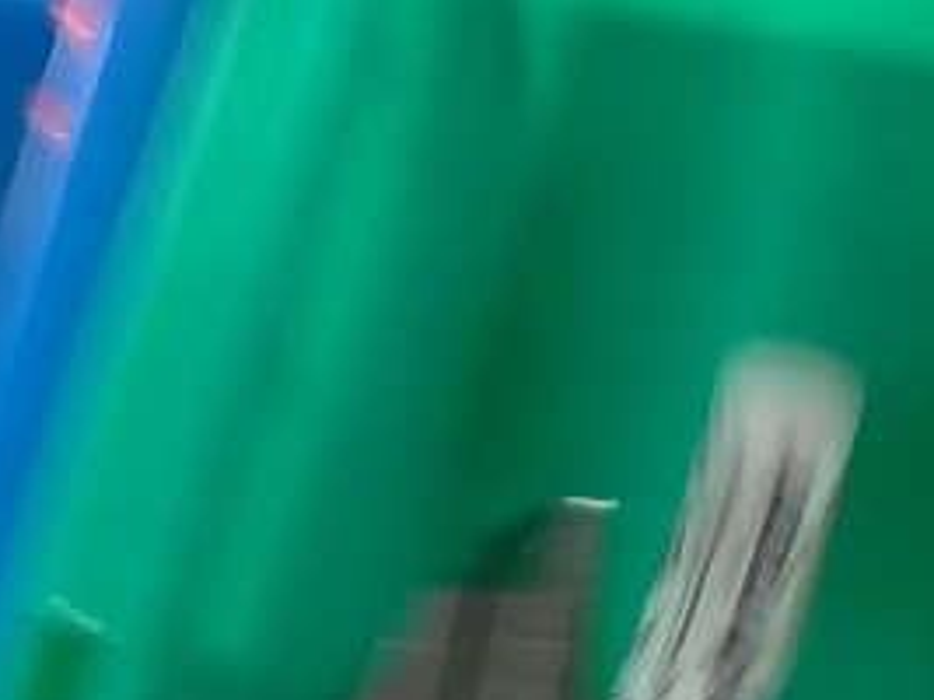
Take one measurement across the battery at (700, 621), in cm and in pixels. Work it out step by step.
Actual size ≈ 2.1 cm
Edges: (644, 606), (796, 648)
Size in the image = √((796 − 644)² + (648 − 606)²) = 158 px
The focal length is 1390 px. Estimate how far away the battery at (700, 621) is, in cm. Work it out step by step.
Distance = focal length × actual size ÷ size in the image = 1390 × 2.1 ÷ 158 = 18.5 cm
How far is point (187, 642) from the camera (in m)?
0.116
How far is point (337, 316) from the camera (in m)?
0.142
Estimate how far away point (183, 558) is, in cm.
11.3
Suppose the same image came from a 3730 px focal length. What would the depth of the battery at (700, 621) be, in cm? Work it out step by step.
Distance = focal length × actual size ÷ size in the image = 3730 × 2.1 ÷ 158 = 49.6 cm
